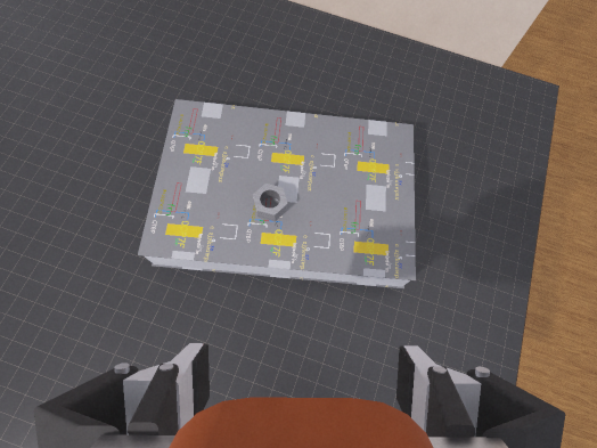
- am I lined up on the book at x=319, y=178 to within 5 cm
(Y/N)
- N
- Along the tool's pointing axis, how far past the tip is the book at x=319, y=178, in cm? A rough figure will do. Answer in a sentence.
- The book at x=319, y=178 lies ahead of the gripper tips, along the gripper axis, by 18 cm.
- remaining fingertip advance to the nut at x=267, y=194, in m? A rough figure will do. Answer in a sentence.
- The gripper's remaining advance to be level with the nut at x=267, y=194 is 0.16 m.
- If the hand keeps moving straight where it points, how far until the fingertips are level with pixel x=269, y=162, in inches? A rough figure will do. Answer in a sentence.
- Projected onto the approach axis, the distance from the fingertips to pixel x=269, y=162 comes to 7 in.
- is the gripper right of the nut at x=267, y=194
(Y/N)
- Y
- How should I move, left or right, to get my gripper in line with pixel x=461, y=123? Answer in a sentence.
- To bring the tool in line with pixel x=461, y=123, nudge it right.
